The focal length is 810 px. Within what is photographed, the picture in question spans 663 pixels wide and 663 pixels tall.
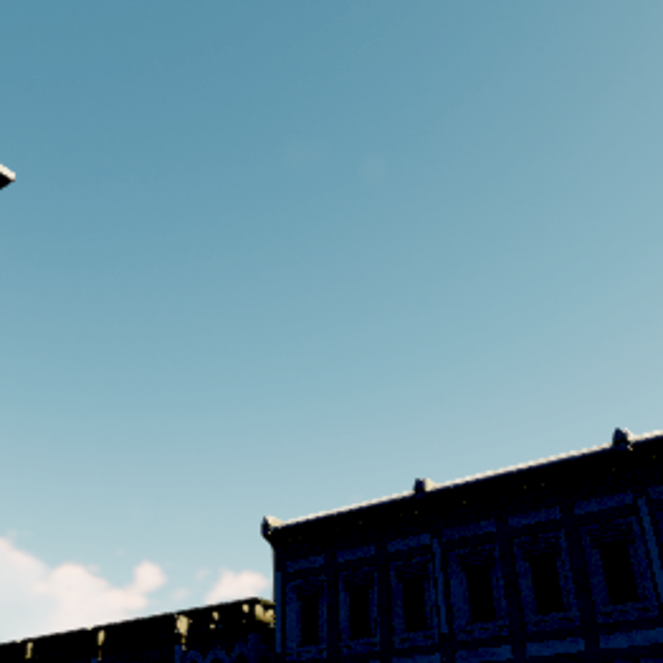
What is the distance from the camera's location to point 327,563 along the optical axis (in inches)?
882

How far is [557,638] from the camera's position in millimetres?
18307

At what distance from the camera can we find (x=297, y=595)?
891 inches

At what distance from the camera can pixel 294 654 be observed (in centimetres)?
2187

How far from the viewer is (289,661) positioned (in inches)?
852

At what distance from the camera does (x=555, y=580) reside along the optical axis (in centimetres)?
1909

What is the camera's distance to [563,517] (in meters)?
19.5

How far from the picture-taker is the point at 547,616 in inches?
738

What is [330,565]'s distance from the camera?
22.3m
